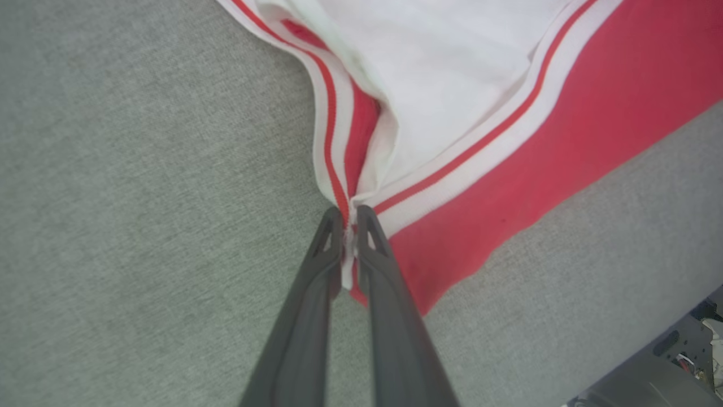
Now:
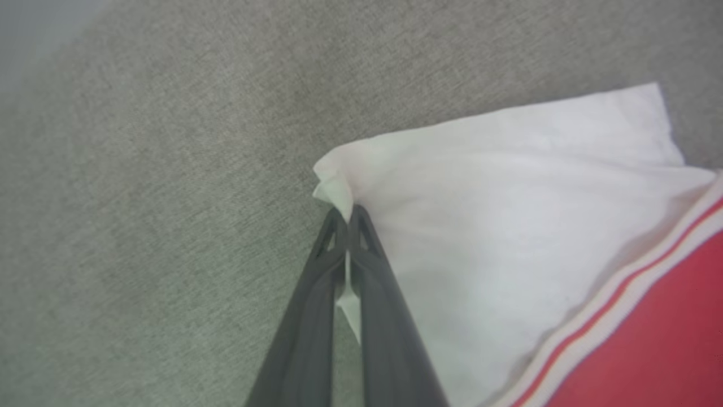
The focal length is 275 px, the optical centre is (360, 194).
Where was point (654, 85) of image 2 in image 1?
out of view
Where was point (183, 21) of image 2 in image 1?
out of view
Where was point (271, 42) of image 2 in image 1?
out of view
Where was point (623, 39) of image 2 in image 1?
out of view
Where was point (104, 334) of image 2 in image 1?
out of view
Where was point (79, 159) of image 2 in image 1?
out of view
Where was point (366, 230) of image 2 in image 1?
on the gripper
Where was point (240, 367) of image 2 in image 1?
out of view
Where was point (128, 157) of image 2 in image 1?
out of view
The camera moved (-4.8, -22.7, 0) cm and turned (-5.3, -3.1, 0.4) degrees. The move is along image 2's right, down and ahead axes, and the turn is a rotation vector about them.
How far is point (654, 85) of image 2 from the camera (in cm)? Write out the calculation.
Match in image 1: out of view, so can't triangulate
Estimated depth ≈ 10.0 cm
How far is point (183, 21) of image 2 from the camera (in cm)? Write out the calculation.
Match in image 1: out of view, so can't triangulate
Estimated depth ≈ 10.3 cm
